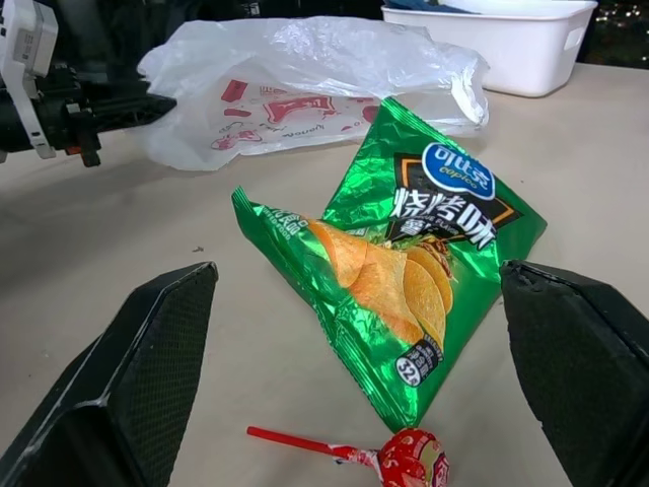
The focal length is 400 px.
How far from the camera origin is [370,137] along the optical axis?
27.4cm

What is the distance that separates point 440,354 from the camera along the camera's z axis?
0.600 feet

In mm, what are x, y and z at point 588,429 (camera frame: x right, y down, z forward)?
(44, 31, 66)

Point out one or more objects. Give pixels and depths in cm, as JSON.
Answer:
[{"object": "green snack packet", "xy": [407, 273], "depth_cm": 19.2}]

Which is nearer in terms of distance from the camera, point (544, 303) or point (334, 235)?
point (544, 303)

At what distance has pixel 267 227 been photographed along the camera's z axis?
21.1 cm

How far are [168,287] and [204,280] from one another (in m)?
0.017

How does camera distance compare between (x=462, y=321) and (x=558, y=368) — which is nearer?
(x=558, y=368)

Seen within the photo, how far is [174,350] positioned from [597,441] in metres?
0.074

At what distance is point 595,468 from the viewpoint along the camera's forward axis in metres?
0.064

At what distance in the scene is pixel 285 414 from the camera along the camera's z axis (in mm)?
183

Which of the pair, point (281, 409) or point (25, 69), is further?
point (25, 69)

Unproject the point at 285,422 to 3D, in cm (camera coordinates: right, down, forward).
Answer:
(-1.5, 8.1, 18.0)

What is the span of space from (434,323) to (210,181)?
0.271m

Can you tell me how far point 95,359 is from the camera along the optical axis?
0.061 metres

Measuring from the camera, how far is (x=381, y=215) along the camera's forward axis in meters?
0.252

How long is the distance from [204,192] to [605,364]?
1.138 feet

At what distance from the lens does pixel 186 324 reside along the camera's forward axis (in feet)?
0.265
